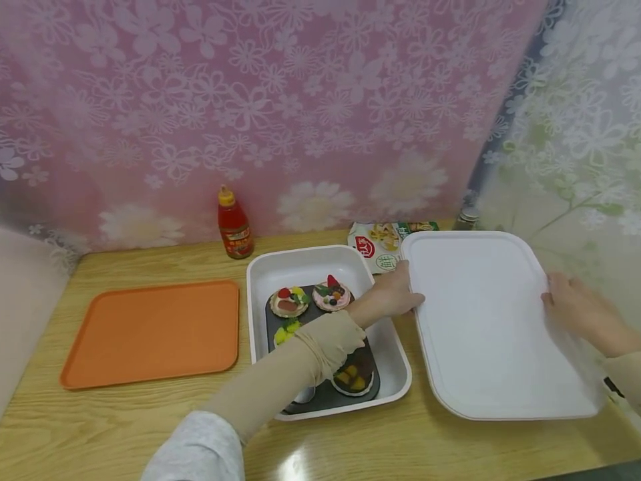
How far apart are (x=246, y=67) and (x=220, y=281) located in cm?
46.9

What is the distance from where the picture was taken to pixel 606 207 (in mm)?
540

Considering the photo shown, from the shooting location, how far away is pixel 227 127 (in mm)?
547

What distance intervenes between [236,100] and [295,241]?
403 millimetres

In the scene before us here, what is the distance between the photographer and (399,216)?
33.53 inches

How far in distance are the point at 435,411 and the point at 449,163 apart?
550 mm

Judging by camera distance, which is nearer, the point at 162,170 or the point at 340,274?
the point at 162,170

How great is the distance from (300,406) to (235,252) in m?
0.40

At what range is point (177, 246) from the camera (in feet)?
2.58

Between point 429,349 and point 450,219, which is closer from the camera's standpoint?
point 429,349

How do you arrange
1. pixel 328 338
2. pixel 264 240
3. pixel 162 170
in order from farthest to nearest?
1. pixel 264 240
2. pixel 162 170
3. pixel 328 338

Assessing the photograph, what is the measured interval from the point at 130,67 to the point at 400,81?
0.42 m

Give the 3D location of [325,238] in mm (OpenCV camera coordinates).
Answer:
(12, -6, 829)

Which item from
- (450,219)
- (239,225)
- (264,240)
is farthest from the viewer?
(450,219)

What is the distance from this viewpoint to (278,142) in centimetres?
59.1

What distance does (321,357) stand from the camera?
38.3 centimetres

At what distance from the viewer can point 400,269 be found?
0.51 meters

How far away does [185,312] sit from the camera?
0.60 m

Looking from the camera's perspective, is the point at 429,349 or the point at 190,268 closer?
the point at 429,349

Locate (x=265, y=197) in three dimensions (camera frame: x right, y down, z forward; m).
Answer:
(-0.120, -0.105, 0.703)

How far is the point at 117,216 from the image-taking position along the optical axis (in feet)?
2.24

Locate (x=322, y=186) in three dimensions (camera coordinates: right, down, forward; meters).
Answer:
(0.004, -0.134, 0.710)

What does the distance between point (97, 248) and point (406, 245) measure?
715 millimetres
